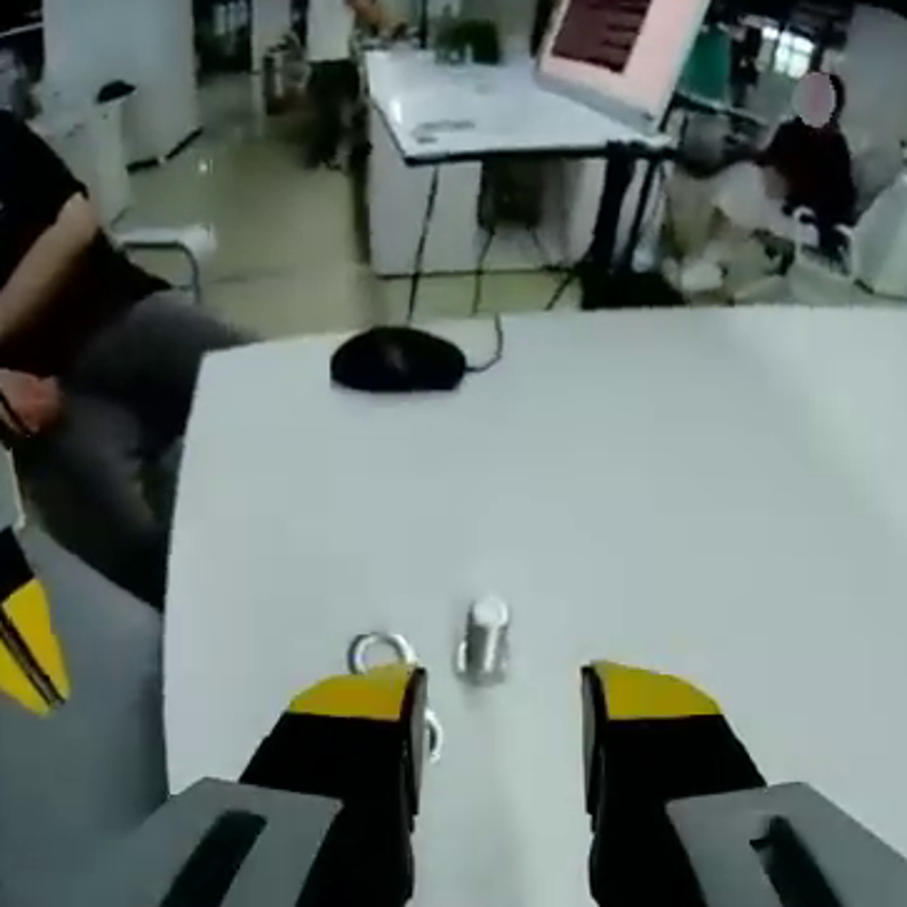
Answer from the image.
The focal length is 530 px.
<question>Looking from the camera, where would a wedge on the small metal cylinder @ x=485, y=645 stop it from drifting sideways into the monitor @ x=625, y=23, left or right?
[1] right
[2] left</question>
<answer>1</answer>
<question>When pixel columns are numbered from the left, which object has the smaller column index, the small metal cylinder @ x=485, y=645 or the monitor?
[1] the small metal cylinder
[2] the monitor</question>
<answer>1</answer>
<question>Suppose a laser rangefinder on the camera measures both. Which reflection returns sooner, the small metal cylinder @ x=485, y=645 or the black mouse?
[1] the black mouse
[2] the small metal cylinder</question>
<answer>2</answer>
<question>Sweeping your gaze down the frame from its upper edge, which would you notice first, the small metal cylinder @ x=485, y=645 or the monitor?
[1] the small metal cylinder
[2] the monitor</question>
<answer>2</answer>
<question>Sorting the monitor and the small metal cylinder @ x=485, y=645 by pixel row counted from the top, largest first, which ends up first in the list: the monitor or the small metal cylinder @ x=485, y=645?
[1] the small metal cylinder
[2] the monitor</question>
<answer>1</answer>
